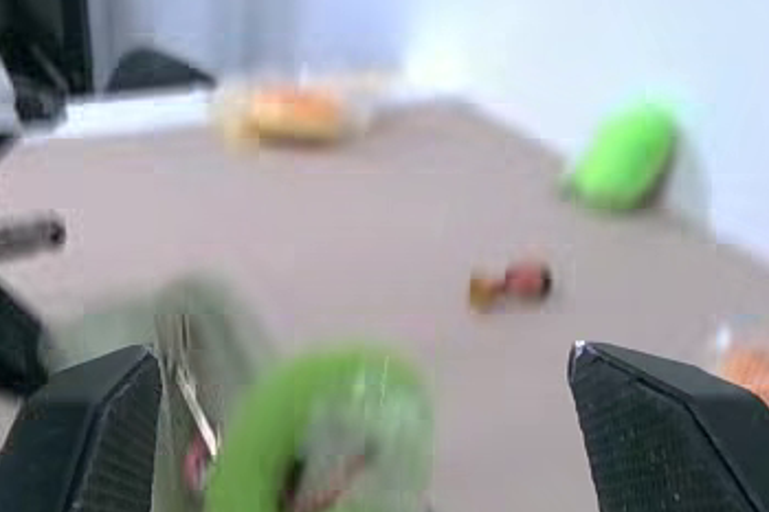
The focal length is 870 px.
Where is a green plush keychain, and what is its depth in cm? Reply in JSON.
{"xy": [618, 174], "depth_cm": 74.5}
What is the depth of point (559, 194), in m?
0.779
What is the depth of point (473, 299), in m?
0.590
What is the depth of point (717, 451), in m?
0.072
